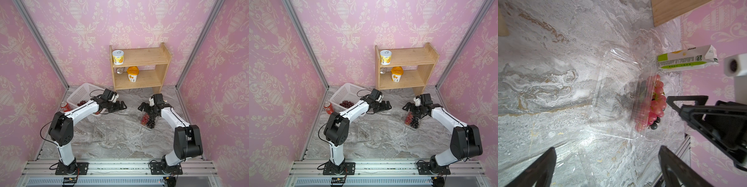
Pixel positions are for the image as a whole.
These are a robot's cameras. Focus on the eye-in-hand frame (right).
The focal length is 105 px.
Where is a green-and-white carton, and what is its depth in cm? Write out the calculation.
Location: (686, 61)
Opposite edges: (685, 49), (688, 69)
Apparent size = √((688 - 685)² + (69 - 49)²) = 20 px
Real size ≈ 5.4 cm
Distance from the camera = focal length × real size / apparent size = 105 × 5.4 / 20 = 28.4 cm
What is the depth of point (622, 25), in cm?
26.2
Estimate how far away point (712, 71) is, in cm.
46.8
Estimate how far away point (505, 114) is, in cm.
14.3
